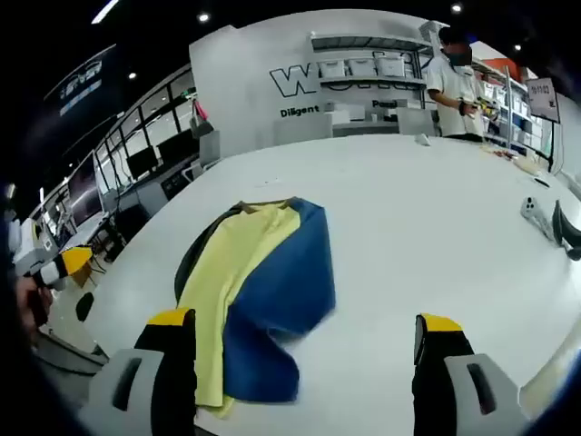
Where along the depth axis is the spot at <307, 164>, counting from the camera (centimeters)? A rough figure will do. 66 centimeters
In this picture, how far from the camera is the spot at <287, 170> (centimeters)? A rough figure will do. 65 centimeters
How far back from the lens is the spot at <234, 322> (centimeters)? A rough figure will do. 19 centimeters
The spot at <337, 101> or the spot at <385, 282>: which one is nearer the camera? The spot at <385, 282>
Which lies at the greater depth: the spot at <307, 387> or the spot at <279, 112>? The spot at <279, 112>
